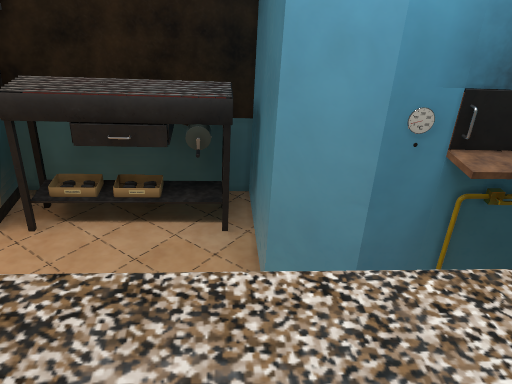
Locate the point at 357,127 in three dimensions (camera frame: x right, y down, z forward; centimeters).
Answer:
(40.6, -25.8, 178.8)

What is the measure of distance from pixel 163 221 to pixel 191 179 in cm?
48.8

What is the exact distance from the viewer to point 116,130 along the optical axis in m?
2.569

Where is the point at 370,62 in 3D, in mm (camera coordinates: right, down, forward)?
(425, -481, 1663)

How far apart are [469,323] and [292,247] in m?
1.792

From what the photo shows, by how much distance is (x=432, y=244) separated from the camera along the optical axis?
2011mm

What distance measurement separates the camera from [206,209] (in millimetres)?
3232

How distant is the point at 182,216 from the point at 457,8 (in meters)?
2.156

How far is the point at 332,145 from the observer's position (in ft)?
6.193

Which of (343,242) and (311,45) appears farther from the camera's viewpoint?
(343,242)

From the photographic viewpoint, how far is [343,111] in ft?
5.908

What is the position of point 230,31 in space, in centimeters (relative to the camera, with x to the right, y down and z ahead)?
(-16.7, -104.8, 292.3)

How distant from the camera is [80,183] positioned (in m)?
3.022

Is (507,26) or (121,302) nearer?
(121,302)

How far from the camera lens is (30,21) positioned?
279.7cm

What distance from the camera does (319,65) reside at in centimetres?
179.3

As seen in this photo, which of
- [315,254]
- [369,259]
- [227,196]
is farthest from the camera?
[227,196]

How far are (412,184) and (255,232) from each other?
1323 mm

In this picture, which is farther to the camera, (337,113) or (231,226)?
(231,226)

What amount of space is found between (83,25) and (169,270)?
163.8 cm

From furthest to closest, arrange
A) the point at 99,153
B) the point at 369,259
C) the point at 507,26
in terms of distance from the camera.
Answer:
the point at 99,153
the point at 369,259
the point at 507,26

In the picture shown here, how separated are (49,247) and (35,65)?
3.919 feet

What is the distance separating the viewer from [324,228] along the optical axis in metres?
2.071
